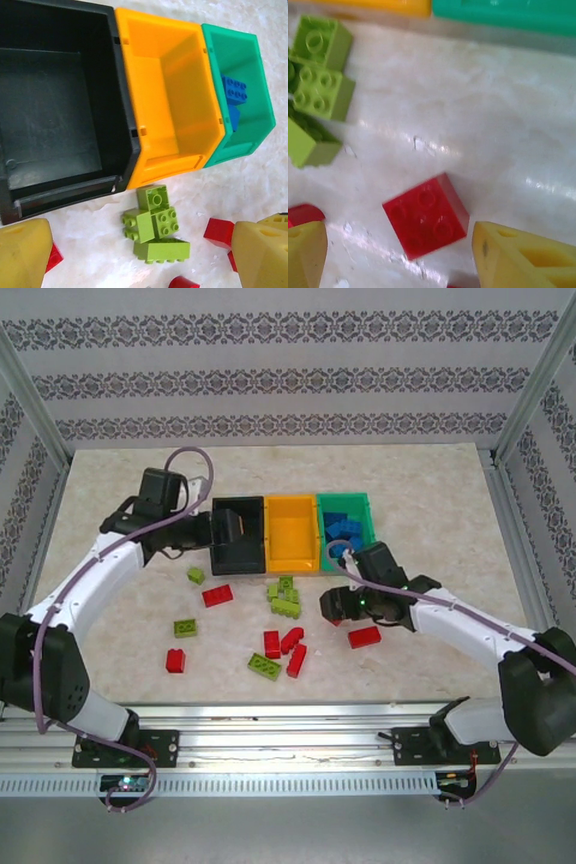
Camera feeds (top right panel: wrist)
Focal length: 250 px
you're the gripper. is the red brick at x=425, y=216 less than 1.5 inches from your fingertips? yes
